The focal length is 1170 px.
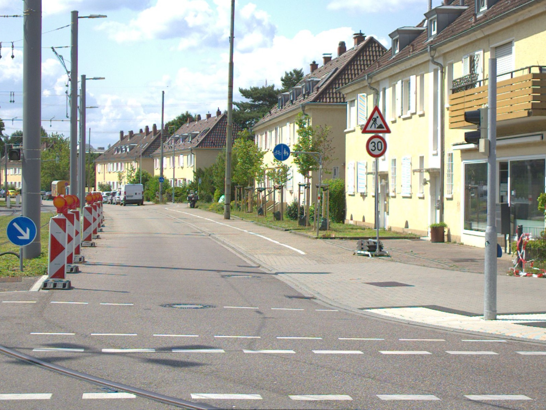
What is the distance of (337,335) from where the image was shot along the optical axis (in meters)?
13.9

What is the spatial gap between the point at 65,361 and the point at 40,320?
12.4 ft

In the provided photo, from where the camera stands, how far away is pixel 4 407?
840cm

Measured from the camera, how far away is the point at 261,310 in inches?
669

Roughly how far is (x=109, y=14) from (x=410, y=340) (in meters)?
34.7

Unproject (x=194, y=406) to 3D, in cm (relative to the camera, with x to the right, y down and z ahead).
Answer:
(-58, 146, 852)

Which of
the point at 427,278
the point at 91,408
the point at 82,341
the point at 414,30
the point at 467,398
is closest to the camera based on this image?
the point at 91,408

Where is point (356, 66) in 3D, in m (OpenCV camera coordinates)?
(4.72, -7.81, 66.53)

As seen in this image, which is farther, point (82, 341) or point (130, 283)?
point (130, 283)

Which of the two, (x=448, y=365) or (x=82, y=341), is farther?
(x=82, y=341)

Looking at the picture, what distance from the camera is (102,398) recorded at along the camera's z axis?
28.9 feet

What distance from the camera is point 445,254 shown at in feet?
103

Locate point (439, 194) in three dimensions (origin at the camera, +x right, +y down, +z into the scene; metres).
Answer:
(5.71, -0.35, 40.16)

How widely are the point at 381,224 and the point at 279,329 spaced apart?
35378 millimetres

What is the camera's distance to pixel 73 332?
13.3 m

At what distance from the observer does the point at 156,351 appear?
1176 centimetres

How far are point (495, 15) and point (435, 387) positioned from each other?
92.3ft

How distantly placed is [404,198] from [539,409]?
3676cm

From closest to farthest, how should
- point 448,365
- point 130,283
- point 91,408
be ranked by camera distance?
point 91,408 → point 448,365 → point 130,283

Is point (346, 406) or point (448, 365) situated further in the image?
point (448, 365)

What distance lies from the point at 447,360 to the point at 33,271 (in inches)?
489

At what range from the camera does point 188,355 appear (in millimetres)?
11462

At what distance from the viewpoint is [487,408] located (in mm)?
8831
